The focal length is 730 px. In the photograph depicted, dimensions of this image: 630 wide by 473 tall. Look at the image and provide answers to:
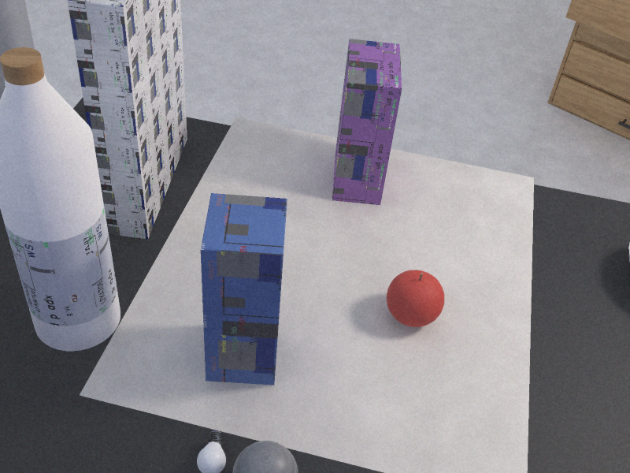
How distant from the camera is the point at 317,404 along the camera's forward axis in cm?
72.6

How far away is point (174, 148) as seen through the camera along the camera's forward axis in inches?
37.41

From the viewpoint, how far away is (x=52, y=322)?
71.9 centimetres

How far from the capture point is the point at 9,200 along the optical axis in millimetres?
617

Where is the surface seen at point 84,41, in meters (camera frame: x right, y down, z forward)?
(-0.219, -0.186, 0.700)

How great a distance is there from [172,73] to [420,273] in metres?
0.386

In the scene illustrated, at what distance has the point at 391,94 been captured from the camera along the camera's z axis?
838mm

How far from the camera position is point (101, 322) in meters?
0.742

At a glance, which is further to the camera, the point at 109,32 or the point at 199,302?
the point at 199,302

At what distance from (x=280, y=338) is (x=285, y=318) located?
0.095ft

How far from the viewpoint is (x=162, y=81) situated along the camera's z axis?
84.7 cm

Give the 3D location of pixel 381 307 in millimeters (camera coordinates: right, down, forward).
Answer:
(75, 80, 825)

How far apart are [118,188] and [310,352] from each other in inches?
11.14

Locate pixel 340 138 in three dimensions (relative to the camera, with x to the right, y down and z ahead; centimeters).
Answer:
(3.1, -11.8, 88.3)

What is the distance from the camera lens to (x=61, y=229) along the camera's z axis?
2.094 feet

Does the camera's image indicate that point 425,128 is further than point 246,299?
Yes

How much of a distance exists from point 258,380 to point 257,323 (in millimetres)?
88

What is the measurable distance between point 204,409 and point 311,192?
35.0cm

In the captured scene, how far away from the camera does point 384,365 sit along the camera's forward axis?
0.767 m

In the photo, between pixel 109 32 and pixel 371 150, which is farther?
pixel 371 150

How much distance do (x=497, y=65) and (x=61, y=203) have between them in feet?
7.470

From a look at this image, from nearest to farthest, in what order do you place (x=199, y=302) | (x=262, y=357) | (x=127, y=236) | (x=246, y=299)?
(x=246, y=299) → (x=262, y=357) → (x=199, y=302) → (x=127, y=236)

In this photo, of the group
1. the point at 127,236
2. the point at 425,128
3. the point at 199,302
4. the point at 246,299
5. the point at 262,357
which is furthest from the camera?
the point at 425,128
